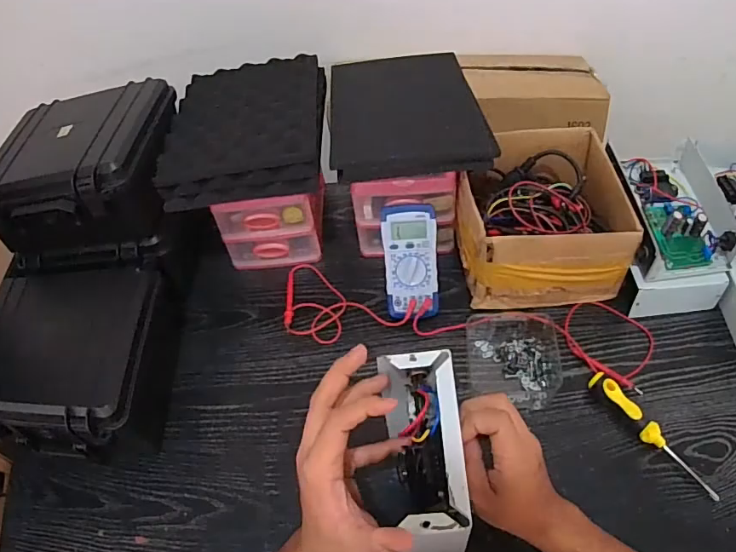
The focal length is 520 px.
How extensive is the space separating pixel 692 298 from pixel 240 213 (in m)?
0.61

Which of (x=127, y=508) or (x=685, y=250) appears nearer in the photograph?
(x=127, y=508)

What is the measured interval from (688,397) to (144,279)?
2.231ft

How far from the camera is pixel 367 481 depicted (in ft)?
1.79

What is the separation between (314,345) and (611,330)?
38.2 centimetres

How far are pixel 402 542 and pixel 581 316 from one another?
0.44 m

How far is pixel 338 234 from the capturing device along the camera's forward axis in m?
0.76

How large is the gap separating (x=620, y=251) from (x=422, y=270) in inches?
9.59

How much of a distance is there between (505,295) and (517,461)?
28.1 centimetres

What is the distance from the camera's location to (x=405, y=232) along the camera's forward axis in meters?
0.64

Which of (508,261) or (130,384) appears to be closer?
(130,384)

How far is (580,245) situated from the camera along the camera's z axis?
1.842 ft

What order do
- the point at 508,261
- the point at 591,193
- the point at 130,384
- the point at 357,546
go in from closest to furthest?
the point at 357,546
the point at 130,384
the point at 508,261
the point at 591,193

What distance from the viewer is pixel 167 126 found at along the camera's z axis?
0.65m

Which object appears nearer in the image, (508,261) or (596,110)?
(508,261)

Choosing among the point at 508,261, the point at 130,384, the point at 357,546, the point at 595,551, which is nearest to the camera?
the point at 357,546

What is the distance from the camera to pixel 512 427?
384 mm

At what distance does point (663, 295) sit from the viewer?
586 mm

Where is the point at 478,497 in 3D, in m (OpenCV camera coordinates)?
(0.089, 0.183, 0.396)

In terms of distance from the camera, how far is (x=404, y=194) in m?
0.65

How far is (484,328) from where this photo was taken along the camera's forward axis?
62.9cm

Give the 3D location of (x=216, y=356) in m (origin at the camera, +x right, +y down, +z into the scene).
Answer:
(-0.194, 0.103, 0.645)

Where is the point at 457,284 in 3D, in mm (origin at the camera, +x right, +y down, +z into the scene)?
(119, 11, 693)
